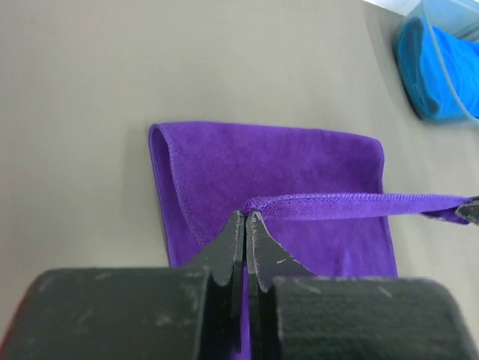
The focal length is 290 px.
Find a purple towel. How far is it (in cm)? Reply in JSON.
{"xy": [313, 183], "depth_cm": 32.3}
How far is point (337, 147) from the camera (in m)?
0.350
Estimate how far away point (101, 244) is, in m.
0.217
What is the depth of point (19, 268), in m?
0.190
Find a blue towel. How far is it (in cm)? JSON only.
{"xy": [424, 82], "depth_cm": 47.4}
